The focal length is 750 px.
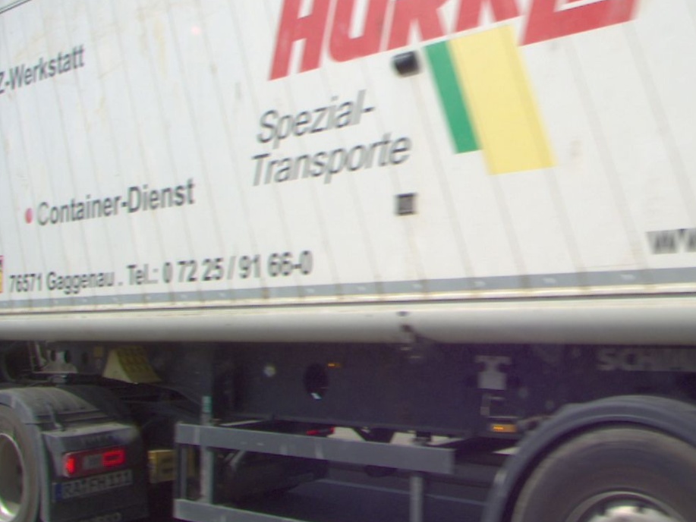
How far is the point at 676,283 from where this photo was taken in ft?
7.65

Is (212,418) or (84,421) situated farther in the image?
(212,418)

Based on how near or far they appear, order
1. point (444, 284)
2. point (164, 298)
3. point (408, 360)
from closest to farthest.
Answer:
point (444, 284)
point (408, 360)
point (164, 298)

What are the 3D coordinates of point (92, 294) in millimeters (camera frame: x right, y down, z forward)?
(-1516, 205, 4933)

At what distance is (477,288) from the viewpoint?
3.01 m

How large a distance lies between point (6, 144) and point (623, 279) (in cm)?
465

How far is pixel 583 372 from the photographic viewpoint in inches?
117

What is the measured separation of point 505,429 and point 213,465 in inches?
84.1

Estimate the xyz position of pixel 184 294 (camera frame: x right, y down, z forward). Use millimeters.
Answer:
(-881, 189, 4383)

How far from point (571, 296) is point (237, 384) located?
8.37 ft

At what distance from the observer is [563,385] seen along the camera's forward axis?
3122mm

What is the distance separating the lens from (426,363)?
144 inches

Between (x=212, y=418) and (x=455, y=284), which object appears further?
(x=212, y=418)

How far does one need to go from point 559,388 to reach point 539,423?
0.24 m

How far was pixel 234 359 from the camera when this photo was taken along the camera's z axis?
512 cm

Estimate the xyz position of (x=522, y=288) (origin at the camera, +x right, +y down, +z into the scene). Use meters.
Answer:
(0.68, 0.10, 2.85)

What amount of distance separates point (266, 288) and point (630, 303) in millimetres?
1761

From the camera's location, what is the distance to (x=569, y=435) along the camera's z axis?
3.17 metres

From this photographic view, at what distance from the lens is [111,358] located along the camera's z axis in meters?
6.59

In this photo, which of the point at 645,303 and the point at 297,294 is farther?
the point at 297,294

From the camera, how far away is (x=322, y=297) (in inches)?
141

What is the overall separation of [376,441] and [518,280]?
1.56 metres

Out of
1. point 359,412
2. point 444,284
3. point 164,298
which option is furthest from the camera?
point 164,298
